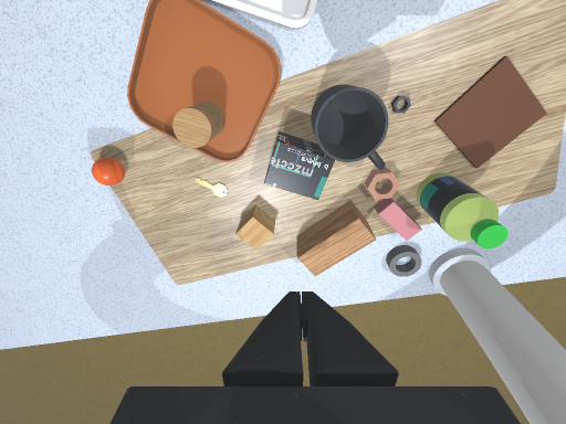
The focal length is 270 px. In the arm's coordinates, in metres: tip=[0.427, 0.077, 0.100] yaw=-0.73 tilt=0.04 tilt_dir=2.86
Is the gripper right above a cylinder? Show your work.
Cylinder: at (198, 124)
Where the gripper would land: (296, 181)
Error right in the image ≈ -0.109 m
Error up in the image ≈ 0.069 m
Image right, in the arm's axes = (cos(yaw), sin(yaw)) = (cos(-0.73), sin(-0.73)) = (0.745, -0.667)
Image up, in the arm's axes = (-sin(yaw), cos(yaw)) = (0.667, 0.745)
Move = error right · image right + error up · image up = -0.109 · (0.745, -0.667) + 0.069 · (0.667, 0.745) = (-0.035, 0.124) m
Target = tip + move = (0.427, 0.077) + (-0.035, 0.124) = (0.392, 0.201) m
Length of the move = √((-0.035)² + 0.124²) = 0.129 m
Lined up (within 0.02 m)? 0.129 ≥ 0.02, so no
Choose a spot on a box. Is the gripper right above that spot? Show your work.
Box: at (299, 166)
Where the gripper would land: (296, 181)
Error right in the image ≈ 0.003 m
Error up in the image ≈ 0.020 m
Image right, in the arm's axes = (cos(yaw), sin(yaw)) = (cos(-0.73), sin(-0.73)) = (0.745, -0.667)
Image up, in the arm's axes = (-sin(yaw), cos(yaw)) = (0.667, 0.745)
Move = error right · image right + error up · image up = 0.003 · (0.745, -0.667) + 0.020 · (0.667, 0.745) = (0.016, 0.013) m
Target = tip + move = (0.427, 0.077) + (0.016, 0.013) = (0.443, 0.090) m
Length of the move = √(0.016² + 0.013²) = 0.021 m
Lined up (within 0.02 m)? 0.021 ≥ 0.02, so no
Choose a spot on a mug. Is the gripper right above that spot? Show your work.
Mug: at (349, 124)
Where the gripper would land: (296, 181)
Error right in the image ≈ 0.068 m
Error up in the image ≈ 0.060 m
Image right, in the arm's axes = (cos(yaw), sin(yaw)) = (cos(-0.73), sin(-0.73)) = (0.745, -0.667)
Image up, in the arm's axes = (-sin(yaw), cos(yaw)) = (0.667, 0.745)
Move = error right · image right + error up · image up = 0.068 · (0.745, -0.667) + 0.060 · (0.667, 0.745) = (0.091, -0.001) m
Target = tip + move = (0.427, 0.077) + (0.091, -0.001) = (0.518, 0.076) m
Length of the move = √(0.091² + (-0.001)²) = 0.091 m
Lined up (within 0.02 m)? 0.091 ≥ 0.02, so no
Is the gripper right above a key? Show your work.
Key: at (216, 188)
Where the gripper would land: (296, 181)
Error right in the image ≈ -0.119 m
Error up in the image ≈ -0.034 m
Image right, in the arm's axes = (cos(yaw), sin(yaw)) = (cos(-0.73), sin(-0.73)) = (0.745, -0.667)
Image up, in the arm's axes = (-sin(yaw), cos(yaw)) = (0.667, 0.745)
Move = error right · image right + error up · image up = -0.119 · (0.745, -0.667) + (-0.034) · (0.667, 0.745) = (-0.111, 0.054) m
Target = tip + move = (0.427, 0.077) + (-0.111, 0.054) = (0.316, 0.131) m
Length of the move = √((-0.111)² + 0.054²) = 0.123 m
Lined up (within 0.02 m)? 0.123 ≥ 0.02, so no
